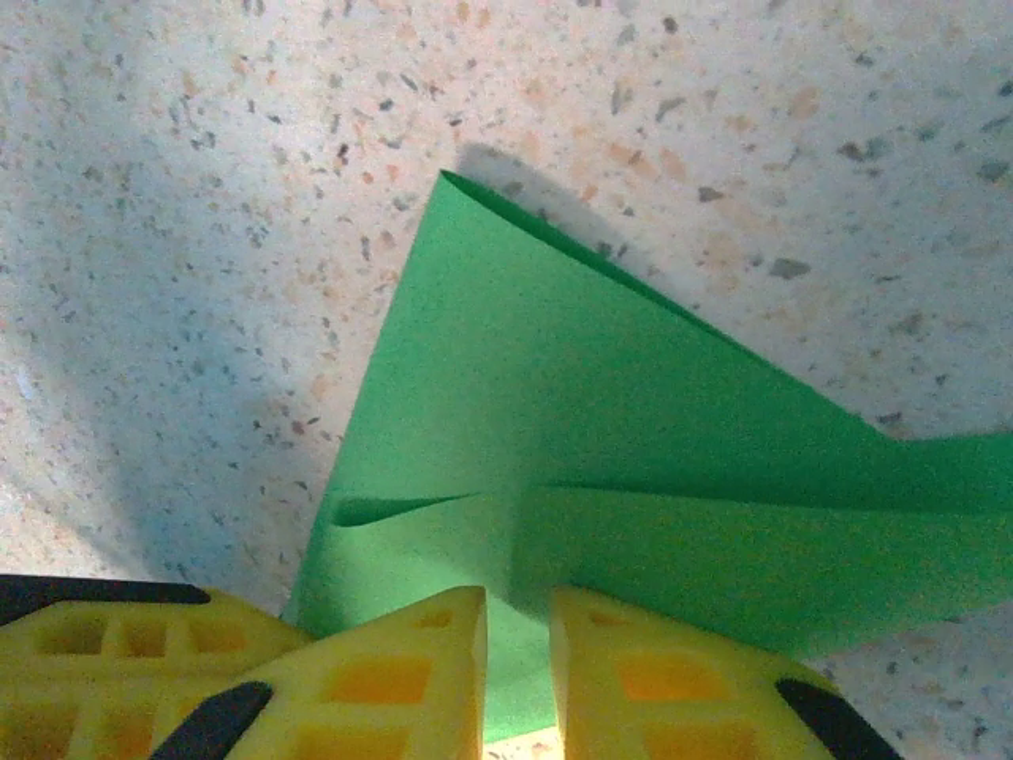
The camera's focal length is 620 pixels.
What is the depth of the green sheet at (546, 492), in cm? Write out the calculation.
Real span ≈ 7.7 cm
Opposite edges: (356, 403), (860, 639)
Span in pixels = √((860 - 356)² + (639 - 403)²) = 557 px
Distance = focal length · real span / span in pixels = 620 · 7.7 / 557 = 8.6 cm
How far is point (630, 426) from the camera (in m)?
0.078
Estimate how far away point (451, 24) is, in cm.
7.8
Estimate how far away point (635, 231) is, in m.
0.074
